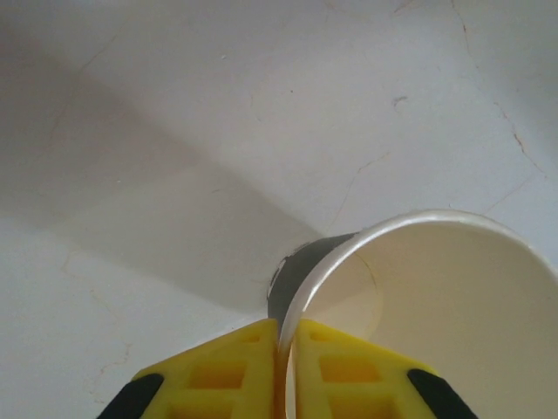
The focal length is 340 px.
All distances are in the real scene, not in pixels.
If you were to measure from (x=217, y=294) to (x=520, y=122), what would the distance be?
0.21m

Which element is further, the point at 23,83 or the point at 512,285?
the point at 23,83

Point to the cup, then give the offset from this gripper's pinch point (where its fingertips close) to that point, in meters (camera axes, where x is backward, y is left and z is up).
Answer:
(453,288), offset (-0.031, -0.062, 0.006)

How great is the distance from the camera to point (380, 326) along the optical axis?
0.17 m

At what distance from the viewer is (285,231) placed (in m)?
0.19

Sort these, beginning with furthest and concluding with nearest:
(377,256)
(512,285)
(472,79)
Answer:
(472,79)
(377,256)
(512,285)

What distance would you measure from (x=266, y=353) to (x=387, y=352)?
2.5cm

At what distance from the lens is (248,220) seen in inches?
7.41

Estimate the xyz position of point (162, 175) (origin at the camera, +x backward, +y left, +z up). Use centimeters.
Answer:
(-17.9, 6.1, 1.8)

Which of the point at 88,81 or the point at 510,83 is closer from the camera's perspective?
the point at 88,81

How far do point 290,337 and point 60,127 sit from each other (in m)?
0.16

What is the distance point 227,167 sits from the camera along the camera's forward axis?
0.603ft

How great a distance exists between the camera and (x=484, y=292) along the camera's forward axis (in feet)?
0.37

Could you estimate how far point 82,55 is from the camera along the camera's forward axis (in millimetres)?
168

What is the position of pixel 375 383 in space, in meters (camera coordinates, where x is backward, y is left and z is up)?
(-0.060, -0.017, -0.031)

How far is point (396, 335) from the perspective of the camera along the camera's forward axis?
15.5 centimetres

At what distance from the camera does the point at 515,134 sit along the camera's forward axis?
20.9 centimetres

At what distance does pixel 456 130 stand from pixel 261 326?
17.8 cm
